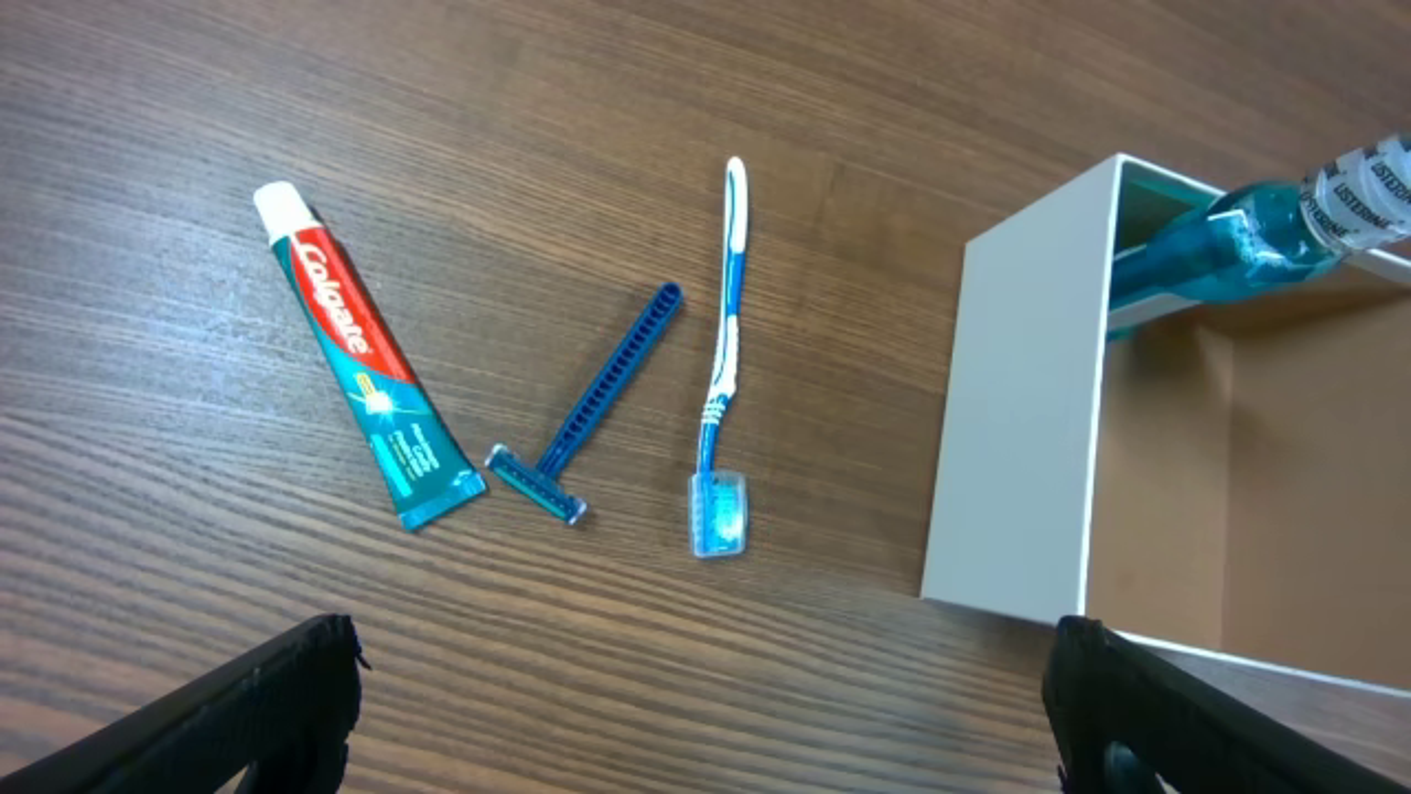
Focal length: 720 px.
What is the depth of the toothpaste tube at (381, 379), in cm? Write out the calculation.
True size ≈ 14.4 cm
Edge pixels: (284, 184), (446, 510)
Size in the image = sqrt((446 - 284)^2 + (510 - 184)^2) = 364 px
Depth = focal length * true size / size in the image = 720 * 14.4 / 364 = 28.5 cm
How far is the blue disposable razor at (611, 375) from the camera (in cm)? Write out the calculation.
True size ≈ 11.1 cm
Edge pixels: (528, 495), (675, 285)
Size in the image = sqrt((675 - 528)^2 + (495 - 285)^2) = 256 px
Depth = focal length * true size / size in the image = 720 * 11.1 / 256 = 31.2 cm
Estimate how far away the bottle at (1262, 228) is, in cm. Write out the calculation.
True size ≈ 3.7 cm
Edge pixels: (1248, 188), (1281, 284)
Size in the image = sqrt((1281 - 1248)^2 + (284 - 188)^2) = 102 px
Depth = focal length * true size / size in the image = 720 * 3.7 / 102 = 26.1 cm
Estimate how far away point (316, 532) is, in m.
0.277
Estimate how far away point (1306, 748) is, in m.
0.060
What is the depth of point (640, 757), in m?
0.294
